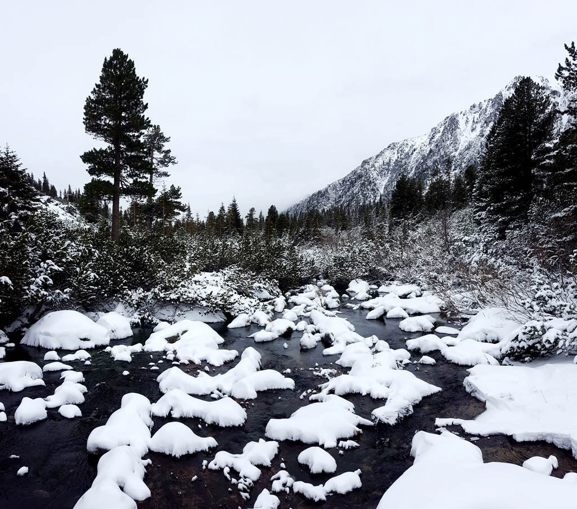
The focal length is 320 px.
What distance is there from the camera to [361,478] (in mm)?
6418

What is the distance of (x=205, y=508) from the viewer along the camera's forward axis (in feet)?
18.6

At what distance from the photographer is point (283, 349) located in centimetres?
1458

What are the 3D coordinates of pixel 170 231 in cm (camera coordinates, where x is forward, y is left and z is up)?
(3631, 1359, 260)

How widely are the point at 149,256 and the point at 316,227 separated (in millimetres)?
57014

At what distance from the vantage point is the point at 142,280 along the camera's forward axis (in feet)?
62.7

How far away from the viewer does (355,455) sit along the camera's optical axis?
7.11m

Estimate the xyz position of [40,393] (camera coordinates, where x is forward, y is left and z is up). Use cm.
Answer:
(948, 745, -417)

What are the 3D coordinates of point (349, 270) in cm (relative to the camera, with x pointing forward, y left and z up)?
(3378, -655, -169)

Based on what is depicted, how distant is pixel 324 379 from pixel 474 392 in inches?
183

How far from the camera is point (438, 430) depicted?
7730 millimetres

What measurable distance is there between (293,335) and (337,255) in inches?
774

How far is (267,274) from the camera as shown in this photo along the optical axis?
28109mm

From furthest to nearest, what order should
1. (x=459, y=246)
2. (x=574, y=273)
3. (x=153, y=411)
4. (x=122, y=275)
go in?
(x=459, y=246) > (x=122, y=275) > (x=574, y=273) > (x=153, y=411)

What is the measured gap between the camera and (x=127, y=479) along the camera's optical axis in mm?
5879

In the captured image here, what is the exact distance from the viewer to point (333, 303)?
23.2 meters

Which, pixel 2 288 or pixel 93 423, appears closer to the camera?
pixel 93 423

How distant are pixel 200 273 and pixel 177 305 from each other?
5.11 metres

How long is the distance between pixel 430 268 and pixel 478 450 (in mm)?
22615

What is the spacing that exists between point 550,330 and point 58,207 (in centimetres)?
6882

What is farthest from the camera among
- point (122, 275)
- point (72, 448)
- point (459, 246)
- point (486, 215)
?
point (459, 246)

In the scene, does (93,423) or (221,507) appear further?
(93,423)

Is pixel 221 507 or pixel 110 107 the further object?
pixel 110 107
